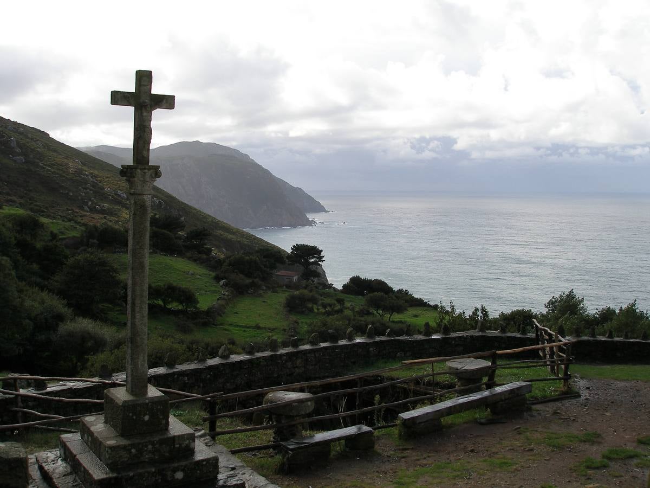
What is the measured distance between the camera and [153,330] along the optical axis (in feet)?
87.2

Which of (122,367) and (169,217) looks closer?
(122,367)

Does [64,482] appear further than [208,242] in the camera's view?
No

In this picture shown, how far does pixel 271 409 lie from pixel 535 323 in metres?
9.40

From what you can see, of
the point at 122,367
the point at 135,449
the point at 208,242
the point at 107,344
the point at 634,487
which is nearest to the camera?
the point at 135,449

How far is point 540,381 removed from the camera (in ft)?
38.2

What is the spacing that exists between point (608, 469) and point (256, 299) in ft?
113

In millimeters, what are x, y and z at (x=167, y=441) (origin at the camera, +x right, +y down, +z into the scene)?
(-1596, 1996, 5703)

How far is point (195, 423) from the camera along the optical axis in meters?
9.30

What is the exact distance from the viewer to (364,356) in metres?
15.4

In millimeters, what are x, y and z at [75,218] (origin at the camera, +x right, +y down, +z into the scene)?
(-23227, -2396, 52531)

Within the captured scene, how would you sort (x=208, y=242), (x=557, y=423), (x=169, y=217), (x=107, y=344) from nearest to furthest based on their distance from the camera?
(x=557, y=423) < (x=107, y=344) < (x=169, y=217) < (x=208, y=242)

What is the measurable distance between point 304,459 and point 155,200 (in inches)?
2888

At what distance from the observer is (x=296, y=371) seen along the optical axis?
1406 centimetres

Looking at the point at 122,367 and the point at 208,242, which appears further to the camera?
the point at 208,242

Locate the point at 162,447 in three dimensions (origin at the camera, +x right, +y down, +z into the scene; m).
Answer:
(-1.64, 2.05, 5.69)

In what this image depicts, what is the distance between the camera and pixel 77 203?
60.4 m

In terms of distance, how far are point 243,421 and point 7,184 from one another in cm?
5821

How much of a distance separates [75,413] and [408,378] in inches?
234

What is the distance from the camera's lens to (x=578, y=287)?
7450 centimetres

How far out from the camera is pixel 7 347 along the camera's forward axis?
18016 millimetres

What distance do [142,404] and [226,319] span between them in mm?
27826

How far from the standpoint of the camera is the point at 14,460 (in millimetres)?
5062
